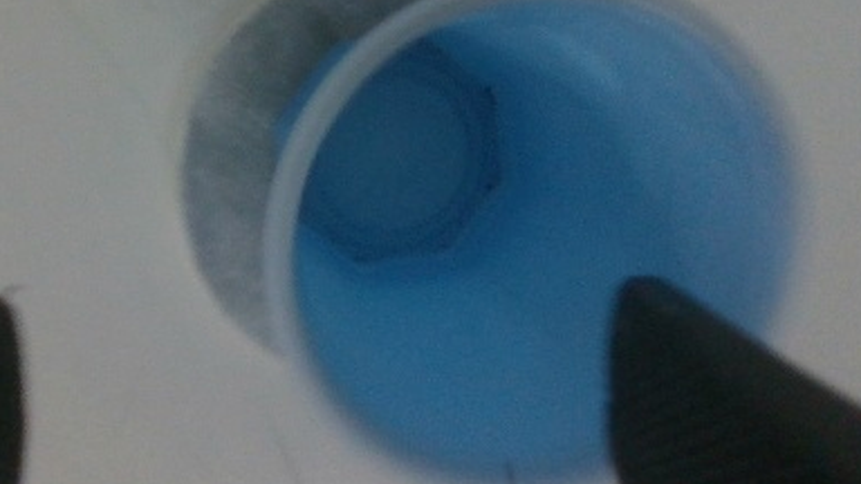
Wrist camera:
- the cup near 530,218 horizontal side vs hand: Right.
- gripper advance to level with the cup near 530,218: 8.0 cm.
